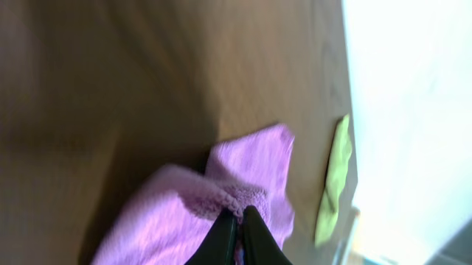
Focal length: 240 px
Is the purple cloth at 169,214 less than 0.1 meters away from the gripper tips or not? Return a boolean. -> True
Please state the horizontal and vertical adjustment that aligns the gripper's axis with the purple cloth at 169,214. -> Left 0.044 meters, down 0.047 meters
